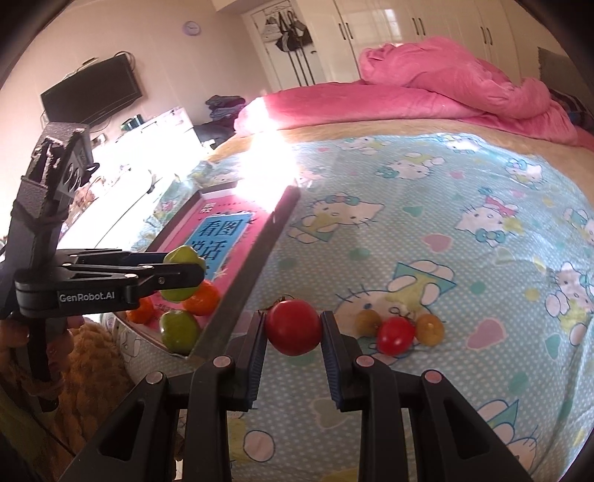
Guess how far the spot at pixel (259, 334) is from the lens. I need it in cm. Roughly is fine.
roughly 10 cm
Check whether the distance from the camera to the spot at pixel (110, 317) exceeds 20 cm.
yep
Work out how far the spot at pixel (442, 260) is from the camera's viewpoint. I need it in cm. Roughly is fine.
roughly 20 cm
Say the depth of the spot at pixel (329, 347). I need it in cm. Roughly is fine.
roughly 9 cm
